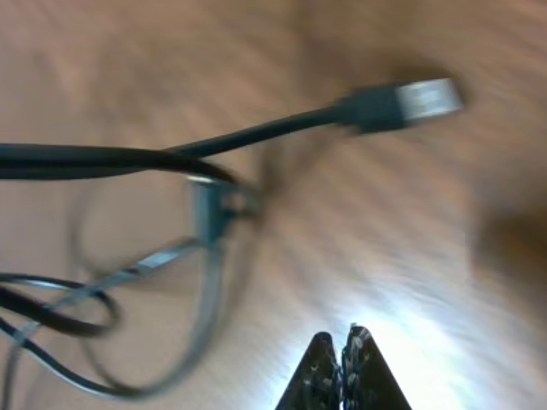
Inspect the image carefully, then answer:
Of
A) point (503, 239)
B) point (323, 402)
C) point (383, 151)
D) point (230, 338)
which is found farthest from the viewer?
point (230, 338)

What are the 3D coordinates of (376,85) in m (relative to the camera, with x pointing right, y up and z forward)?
(0.034, 0.039, 0.144)

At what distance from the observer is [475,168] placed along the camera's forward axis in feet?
0.410

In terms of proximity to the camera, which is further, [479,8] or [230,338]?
[230,338]

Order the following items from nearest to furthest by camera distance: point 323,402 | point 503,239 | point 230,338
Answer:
point 323,402
point 503,239
point 230,338

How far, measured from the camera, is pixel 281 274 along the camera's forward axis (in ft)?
0.536

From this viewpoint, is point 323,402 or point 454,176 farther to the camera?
point 454,176

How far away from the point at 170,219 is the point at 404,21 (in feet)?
0.399

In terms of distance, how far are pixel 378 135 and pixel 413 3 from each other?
0.141 ft

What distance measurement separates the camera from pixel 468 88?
4.99 inches

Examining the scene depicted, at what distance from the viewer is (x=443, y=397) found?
0.128 metres

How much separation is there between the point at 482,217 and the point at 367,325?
0.168ft

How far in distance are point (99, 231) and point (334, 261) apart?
12.6 cm

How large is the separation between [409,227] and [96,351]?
0.546 ft

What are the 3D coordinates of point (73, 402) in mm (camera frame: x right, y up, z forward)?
(-99, -99, 233)

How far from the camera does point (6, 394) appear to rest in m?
0.268

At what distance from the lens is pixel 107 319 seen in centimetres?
21.9

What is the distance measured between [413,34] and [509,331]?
9.5 centimetres

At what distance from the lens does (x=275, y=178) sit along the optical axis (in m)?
0.165

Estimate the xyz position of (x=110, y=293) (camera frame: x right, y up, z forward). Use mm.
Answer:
(-75, -41, 218)

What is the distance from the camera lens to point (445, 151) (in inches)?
5.13

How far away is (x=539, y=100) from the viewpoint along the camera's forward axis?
11.6 centimetres
